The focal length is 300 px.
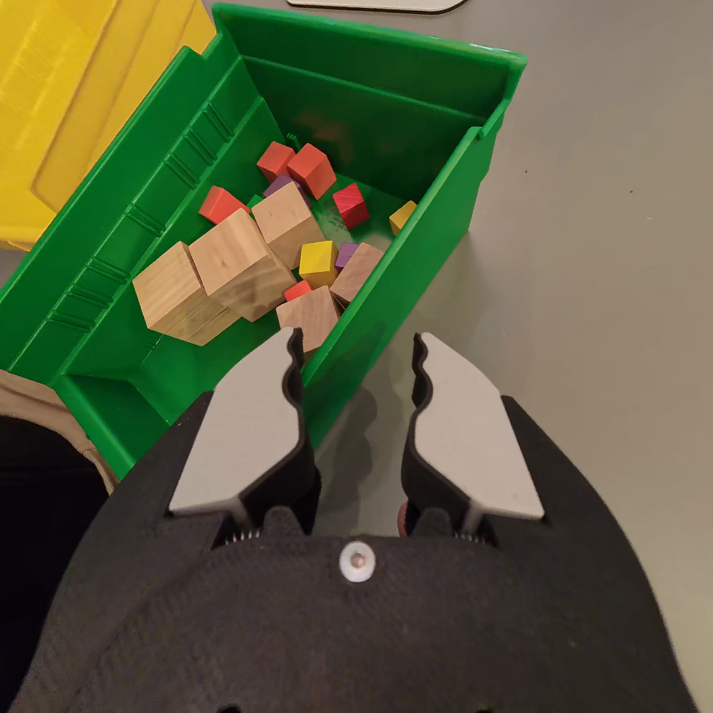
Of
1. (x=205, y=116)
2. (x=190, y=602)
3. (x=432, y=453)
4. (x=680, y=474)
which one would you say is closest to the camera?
(x=190, y=602)

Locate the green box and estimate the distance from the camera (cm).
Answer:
(370, 42), 15.2 cm

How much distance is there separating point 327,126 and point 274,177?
0.205ft

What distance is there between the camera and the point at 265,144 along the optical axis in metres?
0.260

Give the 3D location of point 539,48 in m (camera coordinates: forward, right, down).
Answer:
(0.236, 0.145, -0.243)

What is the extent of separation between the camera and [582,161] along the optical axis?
20.7 centimetres

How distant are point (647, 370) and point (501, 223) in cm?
12.8

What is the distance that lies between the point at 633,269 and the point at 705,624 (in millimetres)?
186

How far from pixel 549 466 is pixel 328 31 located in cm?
22.8

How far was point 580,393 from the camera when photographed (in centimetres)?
17.7

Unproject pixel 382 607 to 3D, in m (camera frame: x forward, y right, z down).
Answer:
(0.044, 0.004, 0.037)

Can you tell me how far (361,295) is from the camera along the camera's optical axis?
12.3 cm

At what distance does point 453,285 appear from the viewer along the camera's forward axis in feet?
0.704

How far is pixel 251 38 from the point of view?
19.6 cm

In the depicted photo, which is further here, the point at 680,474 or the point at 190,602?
the point at 680,474

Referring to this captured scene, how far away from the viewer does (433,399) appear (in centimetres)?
8.9

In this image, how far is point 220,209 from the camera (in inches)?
9.17

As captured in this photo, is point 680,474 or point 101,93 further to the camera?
point 101,93
